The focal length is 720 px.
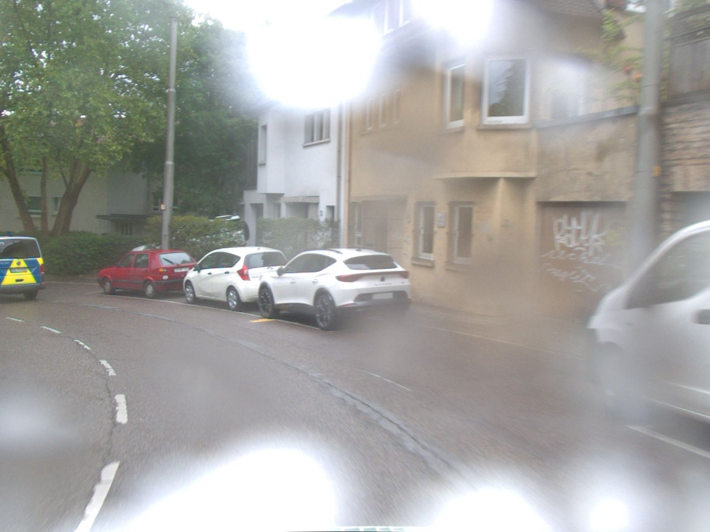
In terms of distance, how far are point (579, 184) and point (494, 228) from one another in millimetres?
2174

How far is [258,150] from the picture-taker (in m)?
31.6

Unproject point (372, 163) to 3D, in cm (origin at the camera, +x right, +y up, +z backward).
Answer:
(49, 280, -2043)

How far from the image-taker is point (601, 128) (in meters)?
12.7

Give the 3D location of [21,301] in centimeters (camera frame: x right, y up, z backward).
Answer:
(-1008, -102, -2151)

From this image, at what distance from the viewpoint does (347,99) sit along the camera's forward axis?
21514 mm

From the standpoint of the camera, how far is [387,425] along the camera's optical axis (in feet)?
21.1

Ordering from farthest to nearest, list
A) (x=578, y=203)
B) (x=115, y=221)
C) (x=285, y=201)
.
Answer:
(x=115, y=221), (x=285, y=201), (x=578, y=203)

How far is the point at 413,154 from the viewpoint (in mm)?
18173

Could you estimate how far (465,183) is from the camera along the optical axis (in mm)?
15931

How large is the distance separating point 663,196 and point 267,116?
1872 centimetres

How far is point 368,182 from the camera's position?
2065 centimetres

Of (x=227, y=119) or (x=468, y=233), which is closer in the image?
(x=468, y=233)

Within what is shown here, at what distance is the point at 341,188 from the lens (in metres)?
22.2

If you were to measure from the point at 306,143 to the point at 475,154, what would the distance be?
1138 cm

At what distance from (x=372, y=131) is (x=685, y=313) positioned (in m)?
15.1

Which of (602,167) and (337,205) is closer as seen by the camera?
(602,167)

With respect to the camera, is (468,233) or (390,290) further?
(468,233)

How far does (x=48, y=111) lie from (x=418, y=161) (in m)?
13.0

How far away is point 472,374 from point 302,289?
20.5ft

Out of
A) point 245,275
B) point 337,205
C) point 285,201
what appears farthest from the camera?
point 285,201

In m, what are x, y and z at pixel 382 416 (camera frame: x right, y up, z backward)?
(0.26, -1.39, -6.92)

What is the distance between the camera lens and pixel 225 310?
18.0 m
